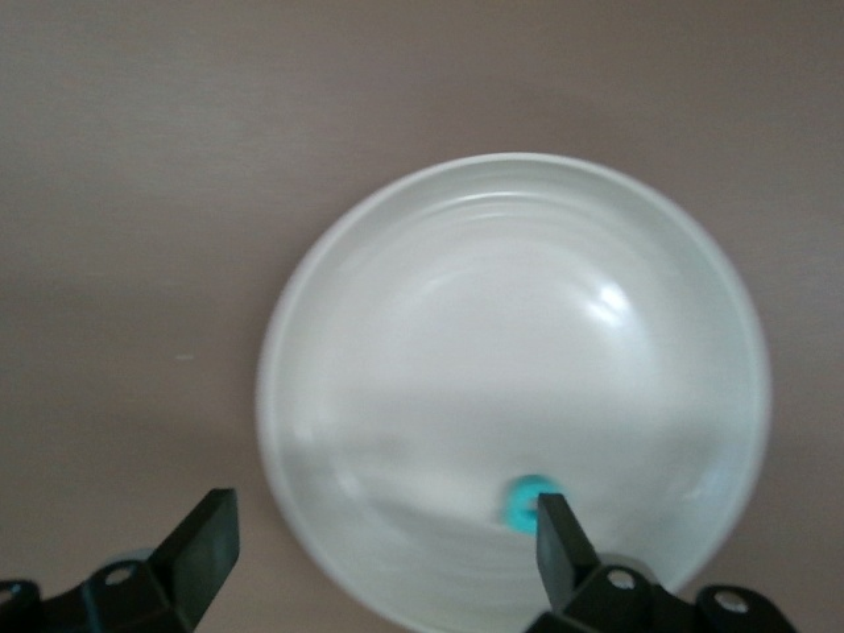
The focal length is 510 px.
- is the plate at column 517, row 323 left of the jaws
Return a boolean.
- False
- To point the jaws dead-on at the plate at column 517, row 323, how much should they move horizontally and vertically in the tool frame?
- 0.051 metres to the right / 0.051 metres up.
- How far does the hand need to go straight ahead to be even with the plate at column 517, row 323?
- Roughly 0.060 metres.
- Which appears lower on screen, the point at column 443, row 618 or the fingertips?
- The point at column 443, row 618.
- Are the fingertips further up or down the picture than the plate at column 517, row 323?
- Down.
